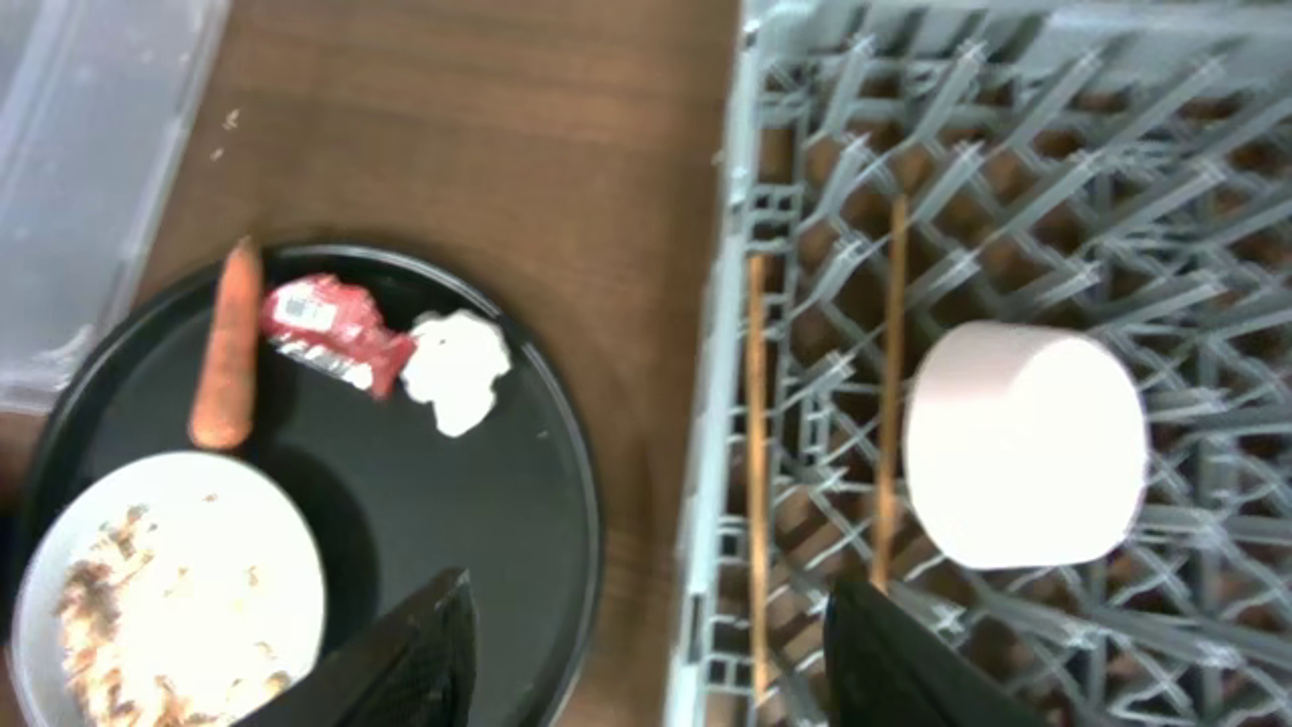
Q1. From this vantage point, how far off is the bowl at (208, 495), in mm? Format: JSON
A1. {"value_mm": 408}

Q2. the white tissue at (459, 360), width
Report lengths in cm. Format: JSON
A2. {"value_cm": 4.8}

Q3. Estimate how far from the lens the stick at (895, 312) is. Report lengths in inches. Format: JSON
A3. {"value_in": 14.8}

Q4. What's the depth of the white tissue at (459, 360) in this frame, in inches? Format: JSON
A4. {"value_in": 15.2}

